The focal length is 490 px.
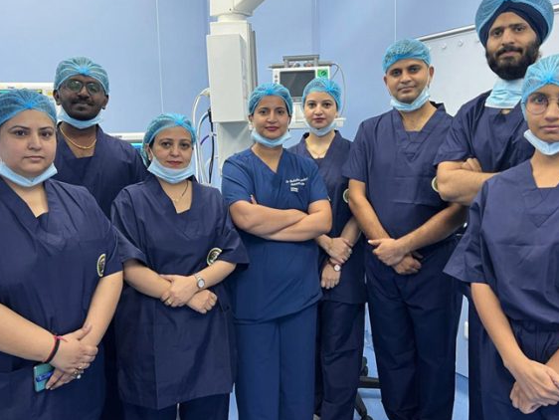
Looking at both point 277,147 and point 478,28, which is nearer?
point 478,28

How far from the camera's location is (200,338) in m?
1.50

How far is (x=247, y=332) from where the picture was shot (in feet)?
5.52

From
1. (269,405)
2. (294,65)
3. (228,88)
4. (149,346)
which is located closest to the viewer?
(149,346)

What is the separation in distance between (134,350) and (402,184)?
1.03 m

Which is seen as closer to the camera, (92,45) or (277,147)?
(277,147)

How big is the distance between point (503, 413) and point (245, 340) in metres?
0.82

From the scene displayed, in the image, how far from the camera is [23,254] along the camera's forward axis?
3.81ft

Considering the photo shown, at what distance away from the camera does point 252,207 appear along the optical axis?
1.61 metres

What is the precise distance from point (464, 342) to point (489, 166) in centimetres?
137

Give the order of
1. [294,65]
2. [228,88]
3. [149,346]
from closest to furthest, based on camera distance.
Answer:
[149,346] → [228,88] → [294,65]

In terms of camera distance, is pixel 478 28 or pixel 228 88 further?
pixel 228 88

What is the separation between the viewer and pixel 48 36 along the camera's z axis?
2.79 metres

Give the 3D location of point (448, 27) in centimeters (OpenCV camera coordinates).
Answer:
(84, -91, 242)

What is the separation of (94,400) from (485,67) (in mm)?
2083

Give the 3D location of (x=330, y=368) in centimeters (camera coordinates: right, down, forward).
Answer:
(20, 62, 195)

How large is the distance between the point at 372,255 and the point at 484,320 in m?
0.63

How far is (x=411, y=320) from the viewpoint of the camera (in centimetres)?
181

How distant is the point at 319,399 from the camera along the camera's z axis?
218cm

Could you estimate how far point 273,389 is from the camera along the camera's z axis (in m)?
1.72

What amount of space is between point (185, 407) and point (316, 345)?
644 mm

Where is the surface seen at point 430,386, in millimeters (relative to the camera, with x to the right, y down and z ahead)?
(540, 631, 1772)

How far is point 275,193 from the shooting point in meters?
1.71
